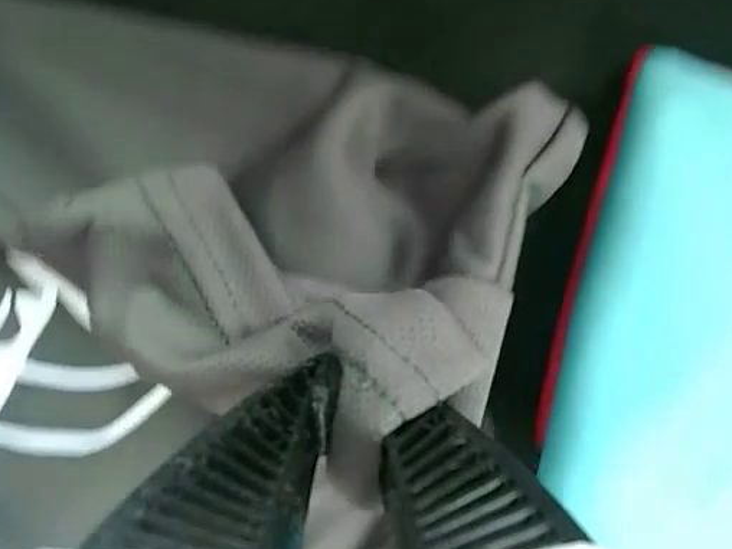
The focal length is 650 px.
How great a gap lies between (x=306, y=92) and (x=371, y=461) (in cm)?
12.4

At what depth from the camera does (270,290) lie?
0.522ft

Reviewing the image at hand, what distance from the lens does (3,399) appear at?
0.213m

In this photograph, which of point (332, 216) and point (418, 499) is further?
point (332, 216)

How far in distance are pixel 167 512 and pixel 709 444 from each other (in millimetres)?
158

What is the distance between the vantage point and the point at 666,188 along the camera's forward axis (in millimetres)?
185

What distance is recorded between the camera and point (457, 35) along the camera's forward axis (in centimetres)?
21.1

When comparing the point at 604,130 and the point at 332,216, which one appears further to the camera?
the point at 604,130

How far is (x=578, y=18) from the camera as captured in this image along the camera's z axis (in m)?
0.212

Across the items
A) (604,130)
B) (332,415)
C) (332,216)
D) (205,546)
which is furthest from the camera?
(604,130)

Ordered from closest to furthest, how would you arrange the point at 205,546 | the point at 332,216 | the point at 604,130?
the point at 205,546
the point at 332,216
the point at 604,130

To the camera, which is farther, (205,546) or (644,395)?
(644,395)

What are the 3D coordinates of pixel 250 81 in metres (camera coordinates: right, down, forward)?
(-0.035, -0.059, 0.199)

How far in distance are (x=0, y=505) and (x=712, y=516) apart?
0.220 meters

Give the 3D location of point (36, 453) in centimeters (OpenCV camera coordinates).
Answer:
(-10.7, 5.8, 21.5)

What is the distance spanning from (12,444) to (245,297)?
0.373 feet

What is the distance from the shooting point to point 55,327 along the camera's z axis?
0.209m

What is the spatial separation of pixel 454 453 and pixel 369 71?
5.66 inches

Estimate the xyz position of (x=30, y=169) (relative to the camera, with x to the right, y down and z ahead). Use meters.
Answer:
(-0.099, -0.031, 0.195)

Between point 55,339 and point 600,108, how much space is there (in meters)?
0.191

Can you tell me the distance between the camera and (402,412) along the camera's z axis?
11.3cm

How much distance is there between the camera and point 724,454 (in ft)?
0.611

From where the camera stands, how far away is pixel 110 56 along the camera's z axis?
19.8cm
